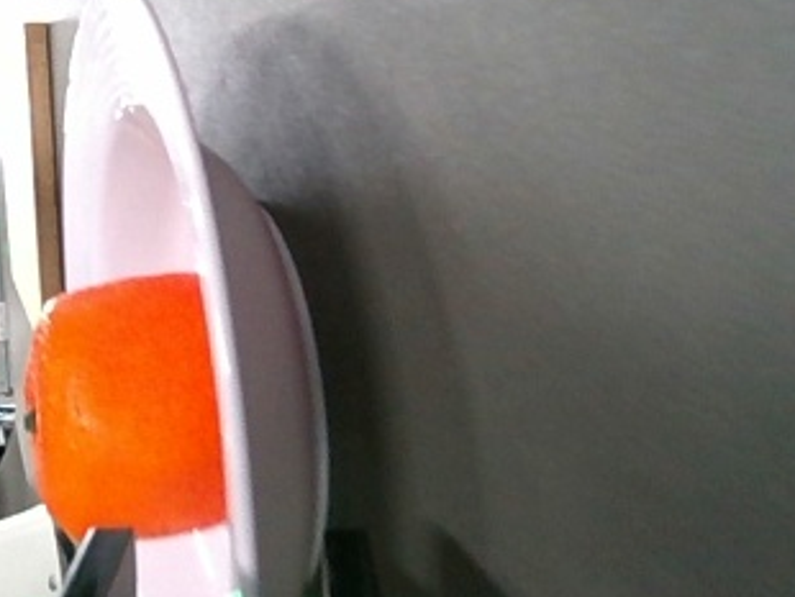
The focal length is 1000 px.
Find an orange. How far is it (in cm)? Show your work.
Pixel: (121, 383)
Edges: (107, 286), (138, 533)
Apparent size = sqrt((138 - 107)**2 + (533 - 286)**2) = 249 px
True size ~ 5.6 cm
Distance = focal length * true size / apparent size = 1000 * 5.6 / 249 = 22.5 cm
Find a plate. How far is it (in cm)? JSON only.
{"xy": [150, 203], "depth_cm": 29.8}
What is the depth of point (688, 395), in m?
0.111
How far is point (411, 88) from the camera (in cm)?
16.8
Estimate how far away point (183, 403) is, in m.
0.211
